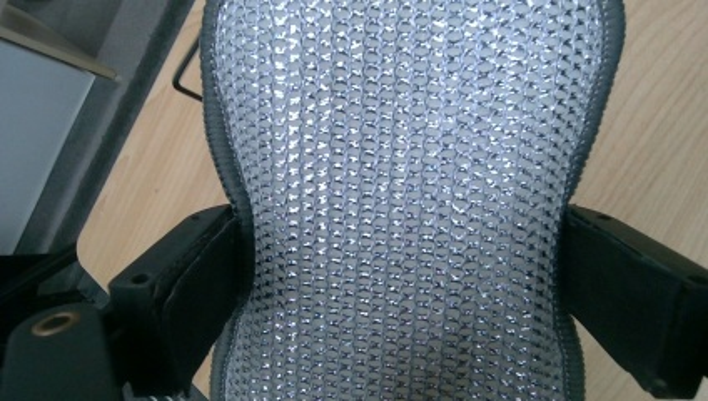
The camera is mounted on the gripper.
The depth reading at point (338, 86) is 8 centimeters.
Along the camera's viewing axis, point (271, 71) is 7 centimeters out.
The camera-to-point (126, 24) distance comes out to 121 centimeters.
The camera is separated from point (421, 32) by 7 centimeters.
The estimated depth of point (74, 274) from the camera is 110 centimeters.
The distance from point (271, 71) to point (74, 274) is 135 centimeters.
